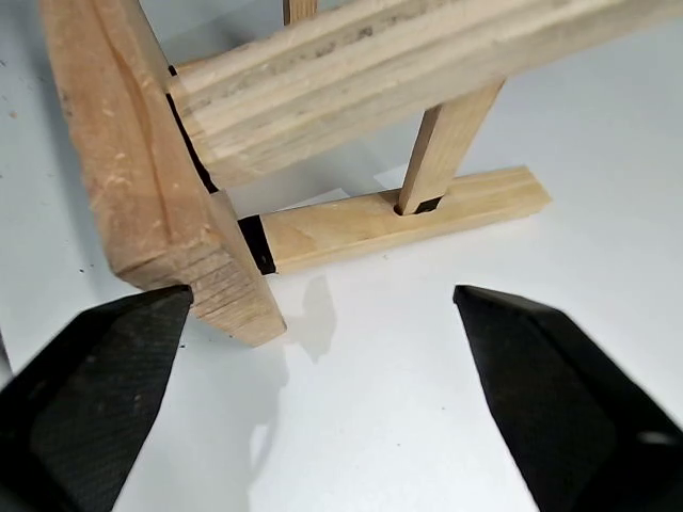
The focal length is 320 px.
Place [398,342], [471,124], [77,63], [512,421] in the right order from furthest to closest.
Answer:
[398,342] > [471,124] > [77,63] > [512,421]

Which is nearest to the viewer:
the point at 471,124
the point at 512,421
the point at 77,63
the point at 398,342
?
the point at 512,421

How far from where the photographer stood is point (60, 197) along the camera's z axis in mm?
221

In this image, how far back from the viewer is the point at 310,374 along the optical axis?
7.45 inches

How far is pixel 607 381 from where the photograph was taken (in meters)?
0.054

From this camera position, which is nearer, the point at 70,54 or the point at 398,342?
the point at 70,54

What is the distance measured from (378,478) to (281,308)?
108 millimetres

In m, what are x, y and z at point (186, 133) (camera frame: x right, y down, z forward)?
(-0.046, -0.043, 0.099)

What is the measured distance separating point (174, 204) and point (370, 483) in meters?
0.165

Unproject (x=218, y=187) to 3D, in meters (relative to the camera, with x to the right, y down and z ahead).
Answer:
(-0.039, -0.029, 0.108)

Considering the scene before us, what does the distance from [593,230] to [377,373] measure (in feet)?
0.602

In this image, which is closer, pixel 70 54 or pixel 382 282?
pixel 70 54

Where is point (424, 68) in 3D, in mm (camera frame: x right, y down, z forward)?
(25, -59, 92)

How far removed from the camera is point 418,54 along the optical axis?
90 millimetres

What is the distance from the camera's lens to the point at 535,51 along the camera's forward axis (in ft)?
0.312

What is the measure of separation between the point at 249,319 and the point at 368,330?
0.270ft

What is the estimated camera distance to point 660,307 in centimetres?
20.4

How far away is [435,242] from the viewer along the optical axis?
0.221 meters

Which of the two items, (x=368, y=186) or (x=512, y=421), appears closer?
(x=512, y=421)

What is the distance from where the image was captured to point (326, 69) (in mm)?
92

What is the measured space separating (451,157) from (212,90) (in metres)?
0.113

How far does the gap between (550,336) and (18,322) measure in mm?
266

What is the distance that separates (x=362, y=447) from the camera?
0.176 metres
